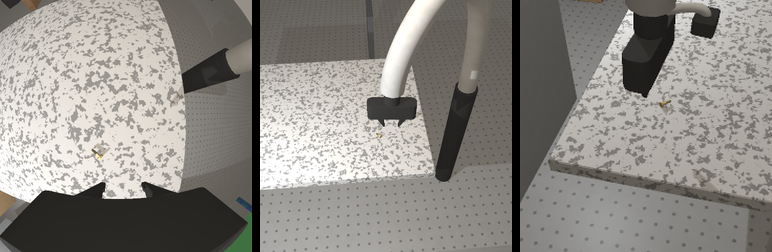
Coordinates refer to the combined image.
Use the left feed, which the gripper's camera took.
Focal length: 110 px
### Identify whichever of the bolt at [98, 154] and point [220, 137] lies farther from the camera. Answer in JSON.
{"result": "point [220, 137]"}

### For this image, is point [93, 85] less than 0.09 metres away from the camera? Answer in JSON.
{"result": false}

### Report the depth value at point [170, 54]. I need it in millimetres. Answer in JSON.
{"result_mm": 189}

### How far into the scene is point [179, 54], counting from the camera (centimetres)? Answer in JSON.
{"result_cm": 82.1}

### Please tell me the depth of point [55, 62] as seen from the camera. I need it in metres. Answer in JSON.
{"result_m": 0.171}

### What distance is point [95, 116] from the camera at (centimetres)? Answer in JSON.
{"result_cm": 18.7}

